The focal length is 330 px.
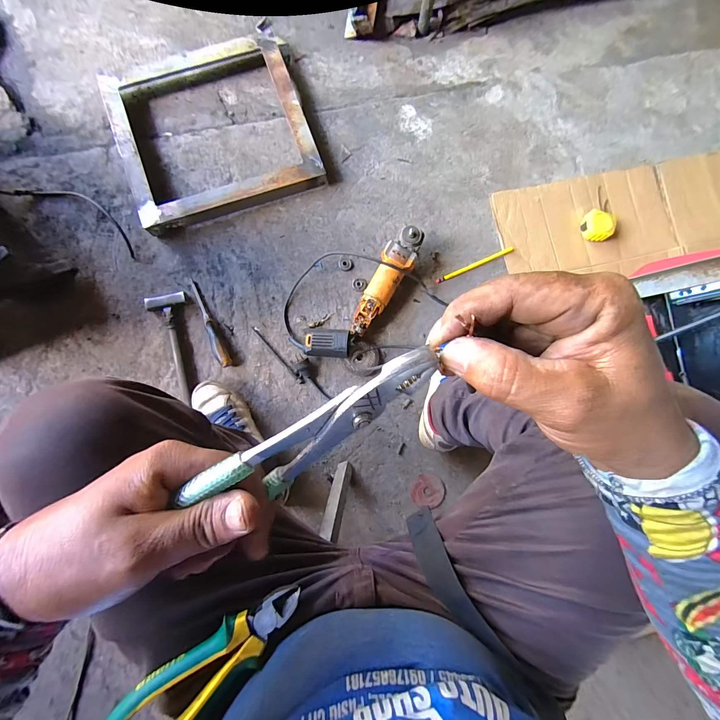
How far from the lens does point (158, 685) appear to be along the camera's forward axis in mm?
265

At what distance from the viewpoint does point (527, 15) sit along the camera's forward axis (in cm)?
84.4

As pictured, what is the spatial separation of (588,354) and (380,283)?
1.863 feet

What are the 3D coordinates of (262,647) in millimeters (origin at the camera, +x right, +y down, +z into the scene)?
(-82, 241, 278)

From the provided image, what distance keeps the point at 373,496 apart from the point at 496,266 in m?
0.587

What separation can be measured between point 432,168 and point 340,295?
37.7 cm

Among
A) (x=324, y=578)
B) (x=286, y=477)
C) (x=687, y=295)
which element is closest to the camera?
(x=286, y=477)

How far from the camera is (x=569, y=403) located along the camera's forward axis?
0.137 metres

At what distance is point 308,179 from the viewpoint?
72.2 cm

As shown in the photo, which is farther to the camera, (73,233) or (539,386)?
(73,233)

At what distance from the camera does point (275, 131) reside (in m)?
0.765

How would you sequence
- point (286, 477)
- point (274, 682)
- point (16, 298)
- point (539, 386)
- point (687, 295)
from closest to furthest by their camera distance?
point (539, 386)
point (286, 477)
point (274, 682)
point (687, 295)
point (16, 298)

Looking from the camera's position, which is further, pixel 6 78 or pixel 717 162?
pixel 717 162

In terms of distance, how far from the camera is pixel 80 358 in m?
0.692

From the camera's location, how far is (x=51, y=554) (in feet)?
0.466

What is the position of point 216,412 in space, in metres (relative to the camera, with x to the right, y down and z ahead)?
(-0.277, 0.101, 0.636)

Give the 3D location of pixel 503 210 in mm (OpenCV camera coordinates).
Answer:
(338, -352, 781)

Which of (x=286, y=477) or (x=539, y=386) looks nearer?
(x=539, y=386)

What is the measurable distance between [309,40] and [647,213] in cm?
92.2

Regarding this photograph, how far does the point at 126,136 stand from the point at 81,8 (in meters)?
0.401

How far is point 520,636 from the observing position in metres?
0.281

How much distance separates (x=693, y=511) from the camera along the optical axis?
0.514 feet

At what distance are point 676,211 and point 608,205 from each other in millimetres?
174
